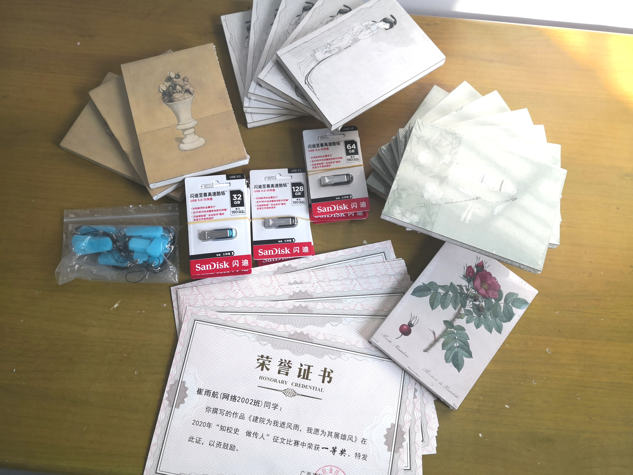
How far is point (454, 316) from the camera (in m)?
0.628
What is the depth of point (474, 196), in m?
0.575
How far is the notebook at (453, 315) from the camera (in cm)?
63.5
